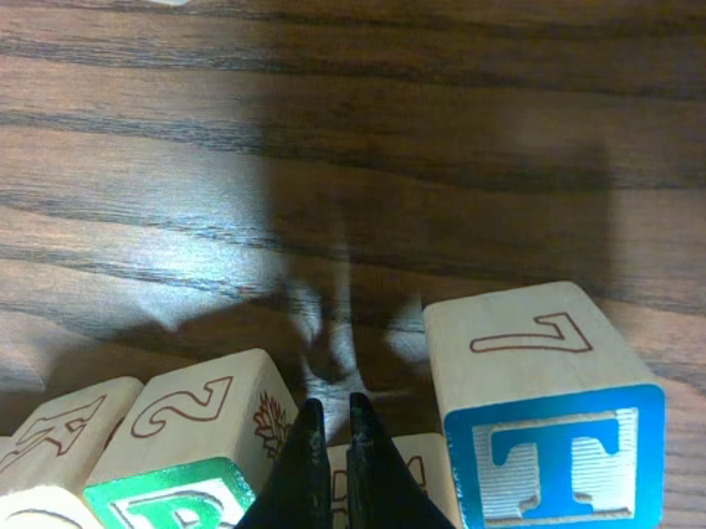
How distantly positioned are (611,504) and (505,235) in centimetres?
4.6

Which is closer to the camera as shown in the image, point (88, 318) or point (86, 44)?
point (86, 44)

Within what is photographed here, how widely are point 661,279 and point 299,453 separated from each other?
0.074 m

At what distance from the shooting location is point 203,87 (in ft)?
0.262

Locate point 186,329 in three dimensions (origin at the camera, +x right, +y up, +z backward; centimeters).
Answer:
(-3.6, -1.4, -10.0)

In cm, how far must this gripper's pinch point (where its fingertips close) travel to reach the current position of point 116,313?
5.1

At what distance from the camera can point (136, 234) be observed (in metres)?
0.091

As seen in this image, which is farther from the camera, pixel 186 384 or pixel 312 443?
pixel 186 384

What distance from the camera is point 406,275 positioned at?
0.094 meters

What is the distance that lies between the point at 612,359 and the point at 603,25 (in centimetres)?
5.1

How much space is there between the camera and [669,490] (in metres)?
0.115

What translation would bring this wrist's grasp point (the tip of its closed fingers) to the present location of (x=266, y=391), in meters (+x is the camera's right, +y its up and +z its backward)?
(-0.011, 0.009, -0.001)

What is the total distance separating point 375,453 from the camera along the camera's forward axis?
0.235 feet

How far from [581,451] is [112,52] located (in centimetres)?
9.7

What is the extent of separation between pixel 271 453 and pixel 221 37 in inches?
2.92

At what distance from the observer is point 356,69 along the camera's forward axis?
0.257 feet

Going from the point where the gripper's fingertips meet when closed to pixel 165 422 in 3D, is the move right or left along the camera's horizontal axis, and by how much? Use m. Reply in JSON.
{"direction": "left", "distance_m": 0.029}

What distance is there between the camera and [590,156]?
0.083m

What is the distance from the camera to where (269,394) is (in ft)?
0.314

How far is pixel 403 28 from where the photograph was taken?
0.076m

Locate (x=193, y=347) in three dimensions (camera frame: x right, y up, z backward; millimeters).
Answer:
(-35, -18, -102)

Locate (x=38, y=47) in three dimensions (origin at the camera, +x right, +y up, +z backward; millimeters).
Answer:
(-54, 37, -77)
